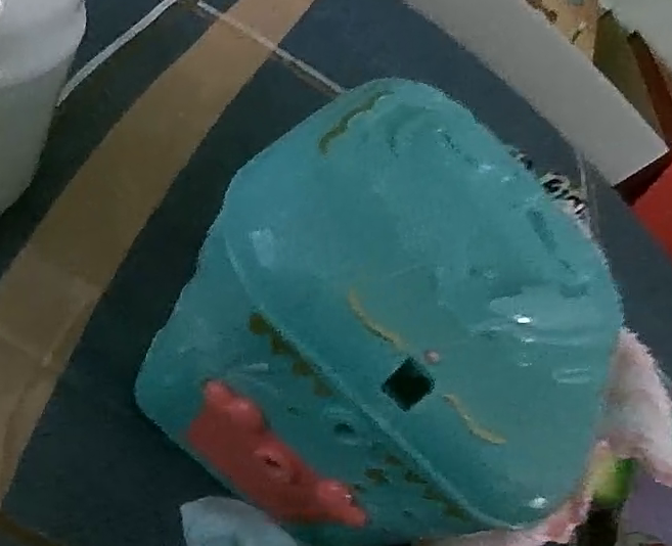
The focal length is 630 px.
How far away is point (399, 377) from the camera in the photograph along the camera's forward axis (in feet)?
0.309

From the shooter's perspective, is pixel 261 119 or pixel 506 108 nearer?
pixel 261 119

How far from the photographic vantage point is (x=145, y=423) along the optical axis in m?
0.148

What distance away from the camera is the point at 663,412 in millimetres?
147

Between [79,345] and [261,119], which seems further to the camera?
[261,119]

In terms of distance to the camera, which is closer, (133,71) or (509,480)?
(509,480)

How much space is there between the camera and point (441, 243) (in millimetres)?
107

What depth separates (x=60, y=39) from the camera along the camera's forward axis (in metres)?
0.115

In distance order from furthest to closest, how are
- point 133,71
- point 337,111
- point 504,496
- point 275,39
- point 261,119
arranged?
point 275,39 > point 261,119 > point 133,71 > point 337,111 > point 504,496

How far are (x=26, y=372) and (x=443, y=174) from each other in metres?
0.105

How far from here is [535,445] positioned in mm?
101

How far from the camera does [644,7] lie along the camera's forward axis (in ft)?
2.105

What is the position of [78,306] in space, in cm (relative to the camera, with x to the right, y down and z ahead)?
(-6.6, 0.7, 15.4)

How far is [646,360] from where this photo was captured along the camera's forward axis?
160 mm

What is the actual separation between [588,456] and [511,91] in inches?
12.96

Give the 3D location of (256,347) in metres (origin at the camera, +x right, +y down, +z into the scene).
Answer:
(-0.013, 0.012, 0.102)

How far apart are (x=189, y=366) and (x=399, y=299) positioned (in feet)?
0.157

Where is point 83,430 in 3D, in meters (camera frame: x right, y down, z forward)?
(-0.060, 0.036, 0.138)

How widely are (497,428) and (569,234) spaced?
0.057m

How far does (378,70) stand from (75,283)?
7.69 inches

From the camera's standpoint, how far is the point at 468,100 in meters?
0.340

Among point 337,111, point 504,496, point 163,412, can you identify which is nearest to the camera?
point 504,496
